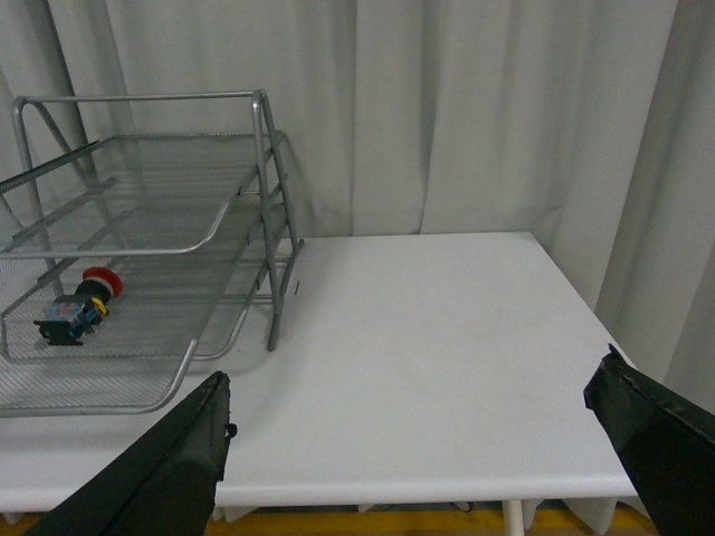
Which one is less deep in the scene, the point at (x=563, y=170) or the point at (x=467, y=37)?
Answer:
point at (x=467, y=37)
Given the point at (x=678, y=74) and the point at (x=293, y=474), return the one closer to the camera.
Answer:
point at (x=293, y=474)
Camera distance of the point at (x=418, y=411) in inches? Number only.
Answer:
17.0
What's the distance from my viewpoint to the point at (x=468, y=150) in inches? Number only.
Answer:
26.5
